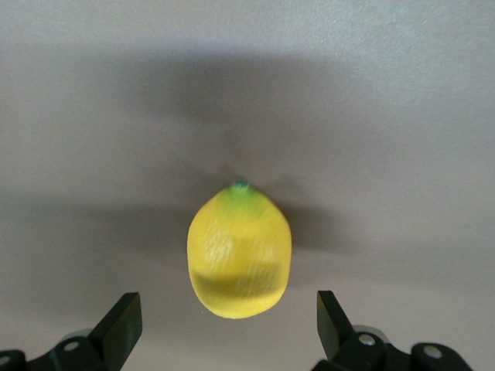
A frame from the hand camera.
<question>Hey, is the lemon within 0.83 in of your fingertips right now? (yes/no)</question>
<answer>no</answer>
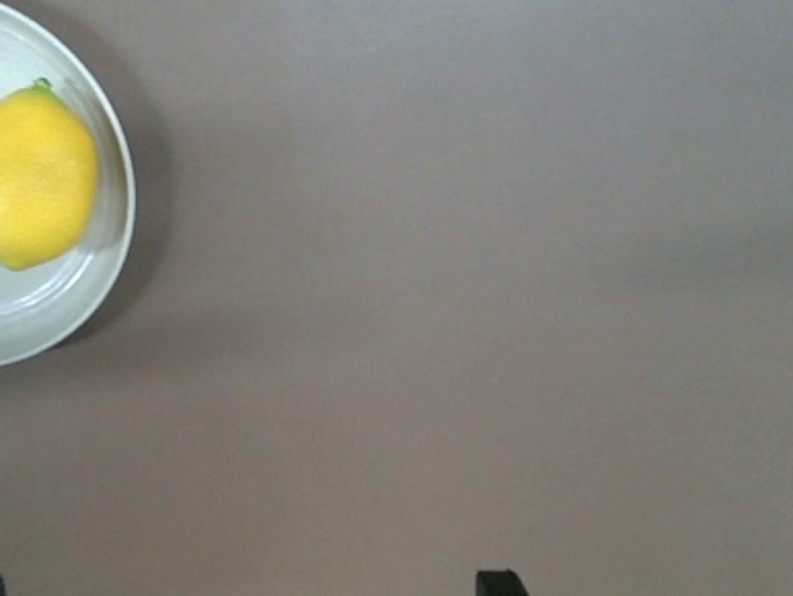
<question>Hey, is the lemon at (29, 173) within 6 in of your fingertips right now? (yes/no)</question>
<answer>no</answer>
